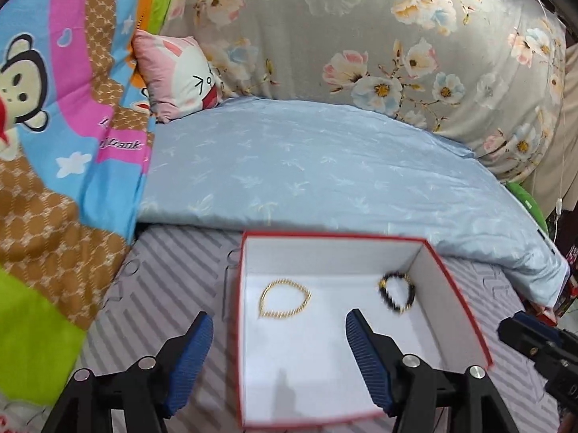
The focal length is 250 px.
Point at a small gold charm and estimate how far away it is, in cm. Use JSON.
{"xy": [274, 314], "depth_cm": 25.0}
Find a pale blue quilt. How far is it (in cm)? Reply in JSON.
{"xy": [245, 163], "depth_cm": 42.5}
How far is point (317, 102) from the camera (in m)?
0.892
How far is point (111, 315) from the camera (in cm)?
21.8
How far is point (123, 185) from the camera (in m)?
0.312
